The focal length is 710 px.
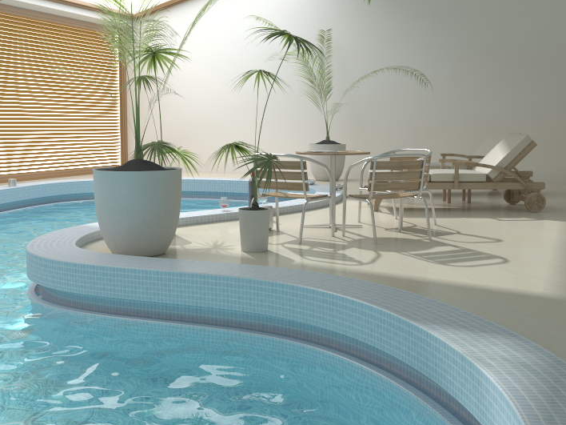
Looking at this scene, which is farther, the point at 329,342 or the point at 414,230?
the point at 414,230

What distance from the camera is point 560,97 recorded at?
11.8 metres

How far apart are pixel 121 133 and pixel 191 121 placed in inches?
65.9

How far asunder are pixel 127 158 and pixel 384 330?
12.5m

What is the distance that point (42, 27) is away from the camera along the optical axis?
12.9m

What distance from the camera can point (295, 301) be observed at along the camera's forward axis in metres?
4.00

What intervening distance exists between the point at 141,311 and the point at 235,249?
1180mm

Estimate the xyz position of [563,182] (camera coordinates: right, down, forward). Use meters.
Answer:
(4.69, -0.50, 11.92)

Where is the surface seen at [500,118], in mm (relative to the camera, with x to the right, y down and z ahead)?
(3733, -1611, 12184)

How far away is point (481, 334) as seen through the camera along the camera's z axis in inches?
120

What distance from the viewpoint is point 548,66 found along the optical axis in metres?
11.8

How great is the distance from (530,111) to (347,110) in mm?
3232

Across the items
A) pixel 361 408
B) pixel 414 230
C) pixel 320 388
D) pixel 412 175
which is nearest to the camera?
pixel 361 408

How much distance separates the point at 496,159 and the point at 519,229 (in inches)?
64.0

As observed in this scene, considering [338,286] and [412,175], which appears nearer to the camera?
[338,286]

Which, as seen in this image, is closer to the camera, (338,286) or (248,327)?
(338,286)

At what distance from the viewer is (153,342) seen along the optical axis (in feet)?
13.2

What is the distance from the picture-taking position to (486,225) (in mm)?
6914

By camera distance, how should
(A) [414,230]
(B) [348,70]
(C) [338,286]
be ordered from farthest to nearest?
1. (B) [348,70]
2. (A) [414,230]
3. (C) [338,286]

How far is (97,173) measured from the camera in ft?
16.8

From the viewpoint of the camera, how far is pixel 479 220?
7.26 metres

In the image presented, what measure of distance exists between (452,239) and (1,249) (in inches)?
172

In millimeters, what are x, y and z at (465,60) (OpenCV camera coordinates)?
(3182, -2647, 12291)
